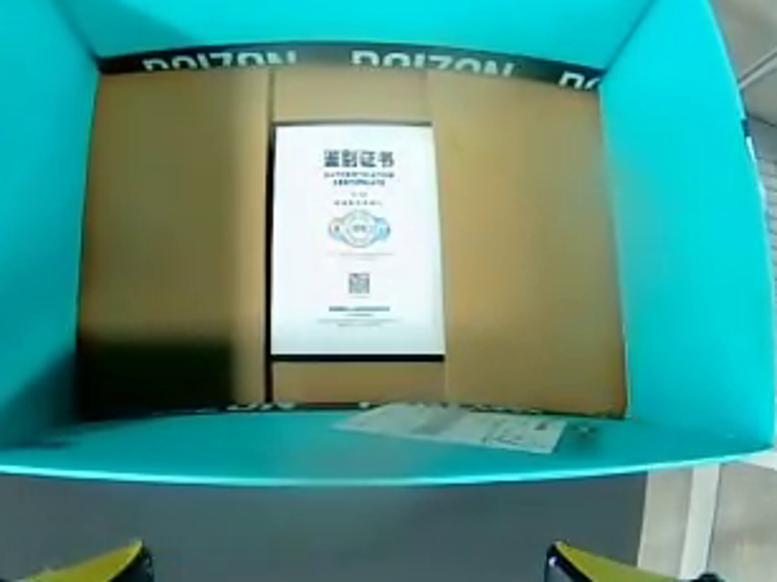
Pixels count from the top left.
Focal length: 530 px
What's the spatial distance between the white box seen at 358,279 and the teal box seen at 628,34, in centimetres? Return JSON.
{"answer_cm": 26.0}
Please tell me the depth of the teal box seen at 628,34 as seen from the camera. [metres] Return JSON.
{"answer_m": 0.272}
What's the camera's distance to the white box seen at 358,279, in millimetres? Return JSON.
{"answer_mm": 348}
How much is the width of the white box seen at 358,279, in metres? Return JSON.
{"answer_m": 0.112}
